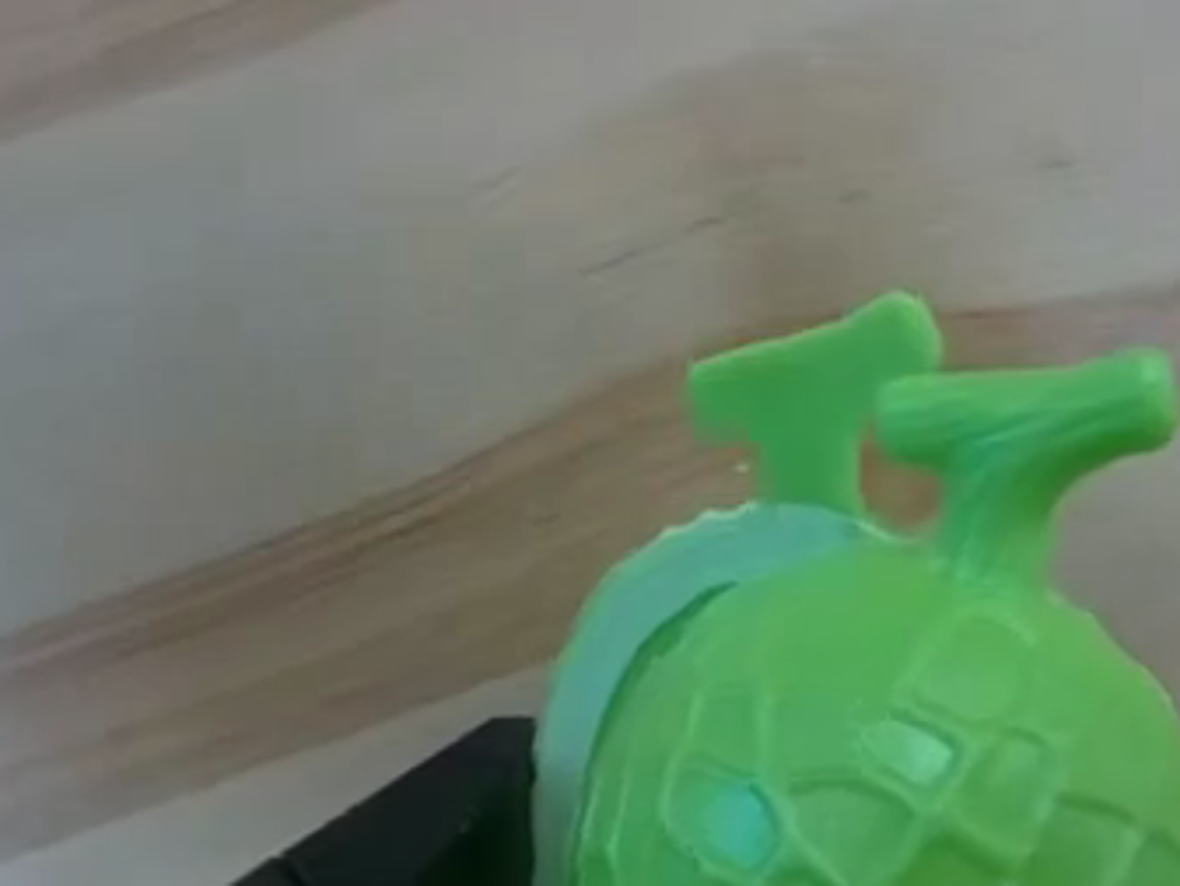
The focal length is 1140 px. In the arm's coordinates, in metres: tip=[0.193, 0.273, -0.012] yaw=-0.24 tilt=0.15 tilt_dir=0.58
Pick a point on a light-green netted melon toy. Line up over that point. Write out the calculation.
Light-green netted melon toy: pixel (887, 884)
Spot straight below the gripper: (806, 776)
Gap right in the picture ≈ -0.004 m
Gap up in the picture ≈ 0.012 m, ignoring height (the point only appears below the landing spot because of the viewpoint)
Picture right, in the arm's axes = (cos(yaw), sin(yaw)) = (cos(-0.24), sin(-0.24)) = (0.971, -0.238)
Picture up, in the arm's axes = (-sin(yaw), cos(yaw)) = (0.238, 0.971)
Move = gap right * picture right + gap up * picture up = -0.004 * (0.971, -0.238) + 0.012 * (0.238, 0.971) = (-0.001, 0.013) m
Target = tip + move = (0.193, 0.273) + (-0.001, 0.013) = (0.192, 0.286) m
Distance to move = sqrt((-0.001)^2 + 0.013^2) = 0.013 m
Lined up to begin with (within 0.02 m)? 0.013 < 0.02, so yes
